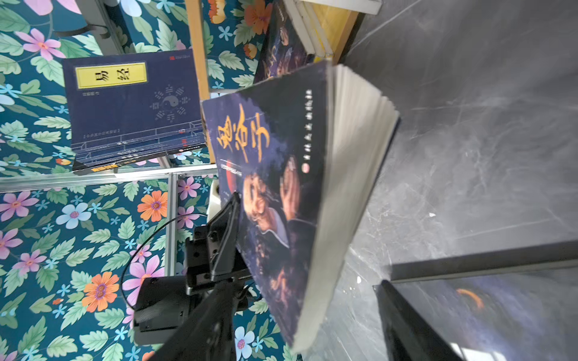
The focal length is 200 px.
**If only the left half of the picture were kept, would the navy book at 131,94 be cropped out?**
no

**If someone pokes the right side of the dark portrait book at 299,133 from the camera's perspective, does it slide closer or farther with respect to the navy book at 131,94?**
closer

**Would the dark portrait book at 299,133 need a longer hook than the navy book at 131,94 to pull it in to the camera?**
no

